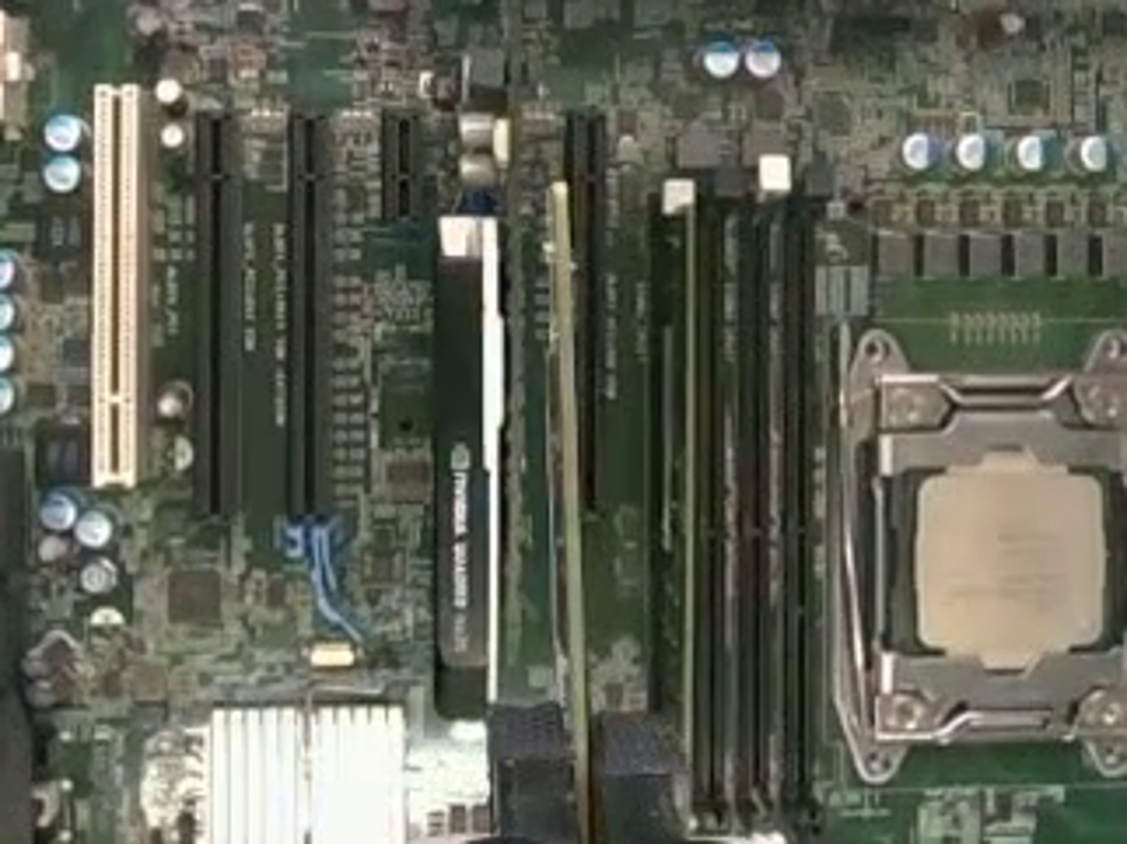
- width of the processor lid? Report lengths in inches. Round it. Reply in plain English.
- Best guess: 2 inches.
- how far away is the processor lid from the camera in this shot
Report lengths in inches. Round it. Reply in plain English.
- About 12 inches from the camera.
